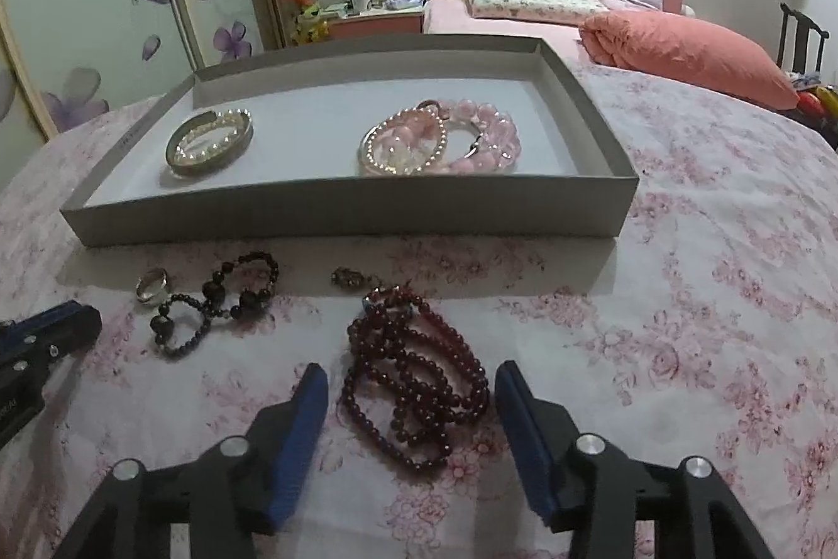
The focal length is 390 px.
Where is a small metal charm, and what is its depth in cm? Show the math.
Pixel: (349, 278)
Edge pixels: (331, 274), (375, 287)
Size in the image = √((375 − 331)² + (287 − 274)²) = 46 px
True size ≈ 1.9 cm
Distance from the camera = focal length × true size ÷ size in the image = 390 × 1.9 ÷ 46 = 16.1 cm
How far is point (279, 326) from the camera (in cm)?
14.6
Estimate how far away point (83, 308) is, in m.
0.139
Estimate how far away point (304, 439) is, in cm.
9.0
